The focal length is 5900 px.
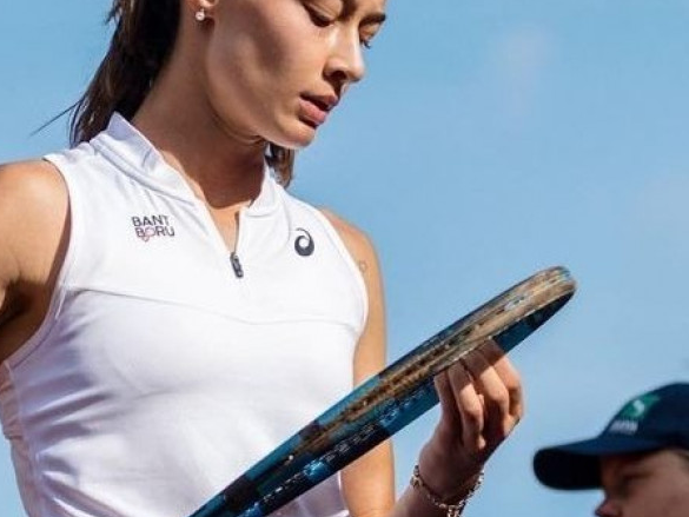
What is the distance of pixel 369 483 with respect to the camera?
6.39m

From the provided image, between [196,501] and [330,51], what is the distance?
500 millimetres

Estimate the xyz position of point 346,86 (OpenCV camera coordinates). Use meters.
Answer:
(0.00, -0.18, 6.10)

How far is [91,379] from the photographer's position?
19.3ft

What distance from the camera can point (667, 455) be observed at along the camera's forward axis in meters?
9.38

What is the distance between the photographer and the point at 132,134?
622cm

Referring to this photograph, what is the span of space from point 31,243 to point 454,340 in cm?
45

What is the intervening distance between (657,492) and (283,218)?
3161mm

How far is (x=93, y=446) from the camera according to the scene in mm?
5890

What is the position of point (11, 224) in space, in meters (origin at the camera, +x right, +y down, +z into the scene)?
(-0.33, -0.03, 5.91)

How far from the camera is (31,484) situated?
6024 millimetres

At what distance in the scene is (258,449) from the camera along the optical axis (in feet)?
19.5

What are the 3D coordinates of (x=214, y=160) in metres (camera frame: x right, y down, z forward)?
(-0.14, -0.10, 6.21)

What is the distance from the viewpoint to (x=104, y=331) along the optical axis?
590 cm

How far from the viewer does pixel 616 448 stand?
9444 millimetres

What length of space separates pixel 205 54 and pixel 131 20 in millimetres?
275

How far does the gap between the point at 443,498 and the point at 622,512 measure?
333cm

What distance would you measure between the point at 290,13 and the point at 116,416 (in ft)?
1.54
